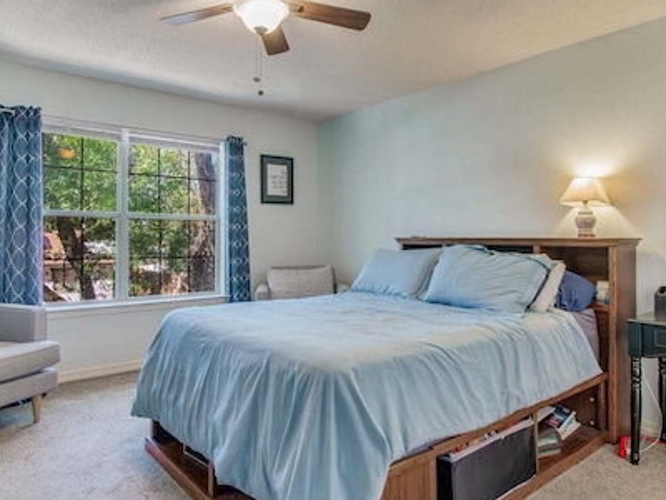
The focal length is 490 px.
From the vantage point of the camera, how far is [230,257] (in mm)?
4805

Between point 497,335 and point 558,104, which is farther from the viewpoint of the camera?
point 558,104

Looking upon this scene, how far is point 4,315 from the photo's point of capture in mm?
3352

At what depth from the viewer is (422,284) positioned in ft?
10.9

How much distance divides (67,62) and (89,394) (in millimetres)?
2463

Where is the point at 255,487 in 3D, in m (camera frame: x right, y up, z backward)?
(-0.27, -0.83, -1.77)

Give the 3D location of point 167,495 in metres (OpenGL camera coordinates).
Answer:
(-0.75, -1.12, -2.31)

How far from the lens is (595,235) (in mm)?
3199

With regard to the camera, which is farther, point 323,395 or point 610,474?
point 610,474

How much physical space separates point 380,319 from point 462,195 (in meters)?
1.89

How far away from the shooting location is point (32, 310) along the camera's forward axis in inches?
129

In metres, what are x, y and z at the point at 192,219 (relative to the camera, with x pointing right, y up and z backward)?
(-1.36, 0.30, -4.79)

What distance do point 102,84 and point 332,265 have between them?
2793 millimetres

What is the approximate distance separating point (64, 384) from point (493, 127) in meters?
3.90

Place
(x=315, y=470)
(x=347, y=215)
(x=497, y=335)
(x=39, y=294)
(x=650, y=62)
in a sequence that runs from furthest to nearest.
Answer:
(x=347, y=215), (x=39, y=294), (x=650, y=62), (x=497, y=335), (x=315, y=470)

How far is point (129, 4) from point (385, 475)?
2.66m

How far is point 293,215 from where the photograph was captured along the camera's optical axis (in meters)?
5.37

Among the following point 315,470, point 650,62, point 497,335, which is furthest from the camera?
point 650,62

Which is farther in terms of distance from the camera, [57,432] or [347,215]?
[347,215]

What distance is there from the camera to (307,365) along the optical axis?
1707mm

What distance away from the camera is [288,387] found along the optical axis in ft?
5.67

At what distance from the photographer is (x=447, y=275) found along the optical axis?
3047 mm

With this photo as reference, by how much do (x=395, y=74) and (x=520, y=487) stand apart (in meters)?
2.94
